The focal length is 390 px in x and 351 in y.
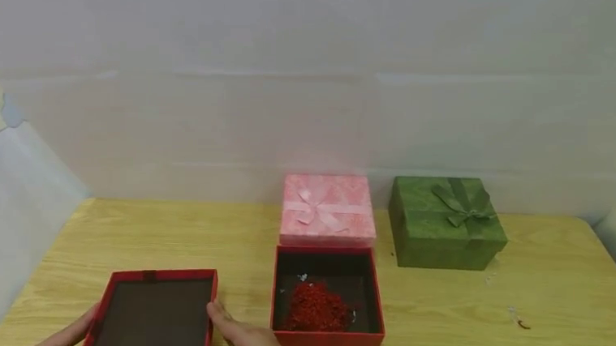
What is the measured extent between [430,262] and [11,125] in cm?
69.0

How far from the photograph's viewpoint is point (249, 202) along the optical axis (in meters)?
0.74

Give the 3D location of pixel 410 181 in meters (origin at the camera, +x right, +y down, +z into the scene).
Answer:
(0.177, 0.018, 0.679)

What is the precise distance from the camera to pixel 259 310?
59.2 centimetres

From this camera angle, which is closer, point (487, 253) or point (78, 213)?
point (487, 253)

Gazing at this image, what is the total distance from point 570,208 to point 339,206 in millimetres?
446

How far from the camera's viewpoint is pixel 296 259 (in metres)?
0.65

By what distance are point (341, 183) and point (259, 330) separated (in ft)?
1.05

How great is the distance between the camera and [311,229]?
591 millimetres

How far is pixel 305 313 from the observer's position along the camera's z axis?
536mm

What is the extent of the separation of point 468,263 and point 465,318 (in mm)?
95

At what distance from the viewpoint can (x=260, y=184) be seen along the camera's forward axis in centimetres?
71.2

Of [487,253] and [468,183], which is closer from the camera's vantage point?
[487,253]

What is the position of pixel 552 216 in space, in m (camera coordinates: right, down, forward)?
(0.457, 0.092, 0.749)

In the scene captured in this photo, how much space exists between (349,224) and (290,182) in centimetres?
13.9

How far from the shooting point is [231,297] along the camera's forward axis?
0.61 m

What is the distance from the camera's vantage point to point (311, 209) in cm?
61.5

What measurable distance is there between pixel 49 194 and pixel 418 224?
60.1 cm

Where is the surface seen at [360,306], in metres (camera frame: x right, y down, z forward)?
(0.082, 0.231, 0.602)

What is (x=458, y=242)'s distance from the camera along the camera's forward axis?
1.968 ft
